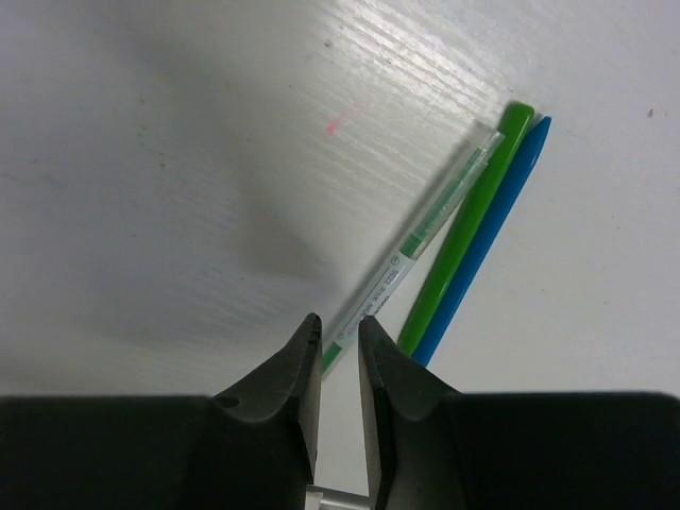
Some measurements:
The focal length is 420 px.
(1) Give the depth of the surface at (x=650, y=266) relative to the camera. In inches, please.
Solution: 7.2in from the camera.
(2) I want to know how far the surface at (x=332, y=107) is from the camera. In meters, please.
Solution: Around 0.132m.
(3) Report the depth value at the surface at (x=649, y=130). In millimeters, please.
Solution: 150mm or so.
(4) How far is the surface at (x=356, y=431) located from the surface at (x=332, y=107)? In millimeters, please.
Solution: Looks like 160mm.
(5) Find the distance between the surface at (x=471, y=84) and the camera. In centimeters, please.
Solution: That's 13.3cm.
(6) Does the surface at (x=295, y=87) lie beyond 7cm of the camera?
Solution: yes
